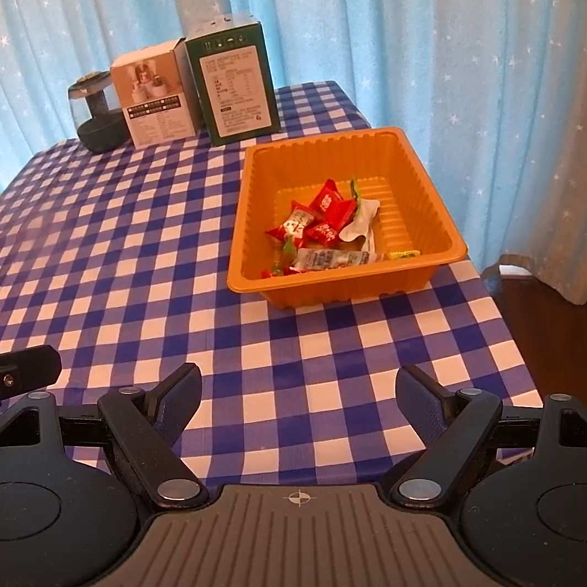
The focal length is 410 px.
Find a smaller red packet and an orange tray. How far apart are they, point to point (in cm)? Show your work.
Smaller red packet: pixel (328, 203), depth ~ 48.2 cm
Orange tray: pixel (286, 170), depth ~ 55.4 cm
Difference across the image ~ 7.8 cm
Depth difference = 55.4 - 48.2 = 7.2 cm
Distance = sqrt(difference across the image**2 + depth difference**2) = sqrt(7.8**2 + 7.2**2) = 10.6 cm
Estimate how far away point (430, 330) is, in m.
0.370
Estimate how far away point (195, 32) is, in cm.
62.8
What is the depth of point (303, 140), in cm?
54.0
